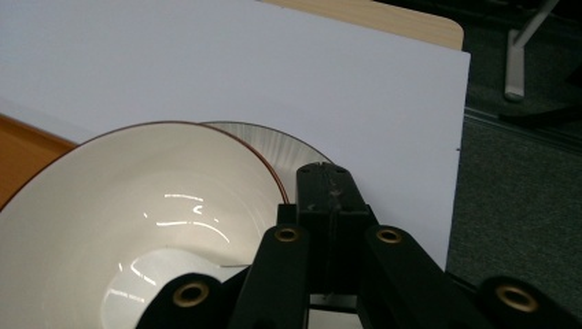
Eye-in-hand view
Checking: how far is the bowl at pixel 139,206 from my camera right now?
Depth: 15.1 cm.
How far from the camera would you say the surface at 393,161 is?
Roughly 22.3 cm from the viewpoint.
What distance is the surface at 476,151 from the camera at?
Somewhere near 113.6 cm.
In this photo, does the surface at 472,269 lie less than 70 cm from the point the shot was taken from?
Nope.
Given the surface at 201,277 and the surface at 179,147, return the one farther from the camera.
The surface at 179,147 is more distant.
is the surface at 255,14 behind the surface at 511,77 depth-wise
Nope.
